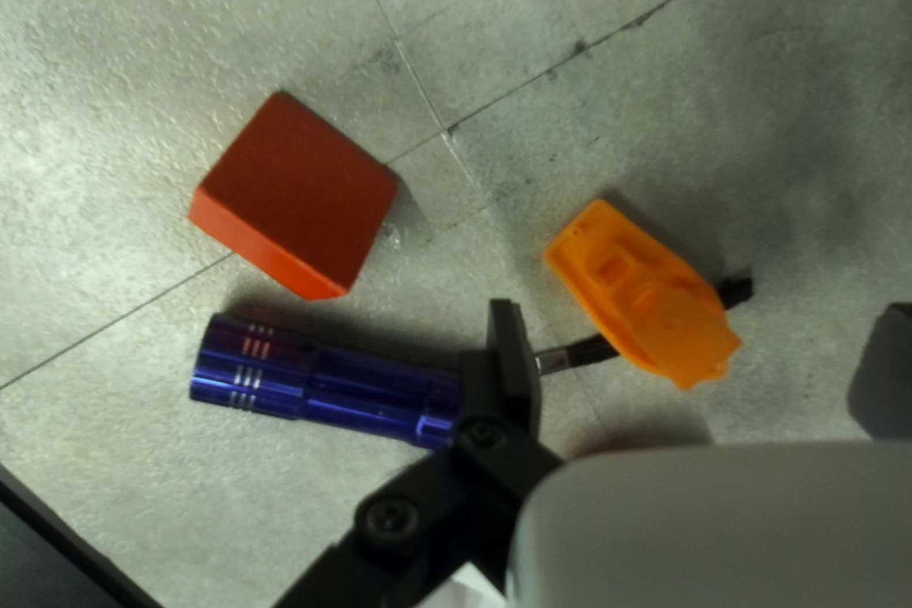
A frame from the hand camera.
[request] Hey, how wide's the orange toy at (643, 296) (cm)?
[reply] Looks like 2.9 centimetres.
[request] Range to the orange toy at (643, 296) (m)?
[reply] Approximately 0.156 metres.
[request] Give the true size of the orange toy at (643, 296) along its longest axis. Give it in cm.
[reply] 5.8 centimetres or so.
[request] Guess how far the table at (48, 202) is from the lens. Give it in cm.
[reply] 16.3 centimetres or so.
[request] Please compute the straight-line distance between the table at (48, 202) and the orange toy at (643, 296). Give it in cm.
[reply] It's about 15.6 centimetres.
